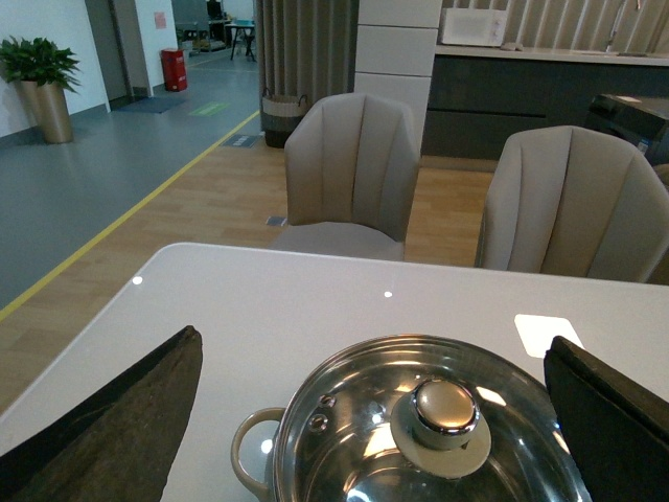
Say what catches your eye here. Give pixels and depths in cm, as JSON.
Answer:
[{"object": "lid knob", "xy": [444, 409], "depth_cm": 27.5}]

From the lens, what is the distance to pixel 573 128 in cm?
113.9

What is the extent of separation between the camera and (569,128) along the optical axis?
1140mm

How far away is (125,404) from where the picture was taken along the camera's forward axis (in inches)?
2.81

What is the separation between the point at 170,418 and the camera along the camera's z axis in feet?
0.279

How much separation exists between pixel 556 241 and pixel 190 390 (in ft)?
4.187

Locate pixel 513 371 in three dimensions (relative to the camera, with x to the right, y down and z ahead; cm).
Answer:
(16.5, 10.5, 38.0)

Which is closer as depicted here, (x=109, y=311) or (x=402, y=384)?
(x=402, y=384)

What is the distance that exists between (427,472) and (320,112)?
1.373 m

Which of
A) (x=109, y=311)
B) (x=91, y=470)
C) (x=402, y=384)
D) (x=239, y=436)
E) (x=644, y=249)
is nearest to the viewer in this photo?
(x=91, y=470)

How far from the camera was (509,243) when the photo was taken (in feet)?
3.734

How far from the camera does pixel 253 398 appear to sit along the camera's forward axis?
523 mm

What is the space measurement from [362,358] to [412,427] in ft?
0.368

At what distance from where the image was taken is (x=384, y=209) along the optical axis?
150.2cm

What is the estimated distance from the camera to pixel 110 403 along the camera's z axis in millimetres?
72

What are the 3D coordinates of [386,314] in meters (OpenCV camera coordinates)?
(0.086, 0.093, 0.678)

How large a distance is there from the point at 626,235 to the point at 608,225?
5.9cm

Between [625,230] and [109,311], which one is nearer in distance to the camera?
[109,311]
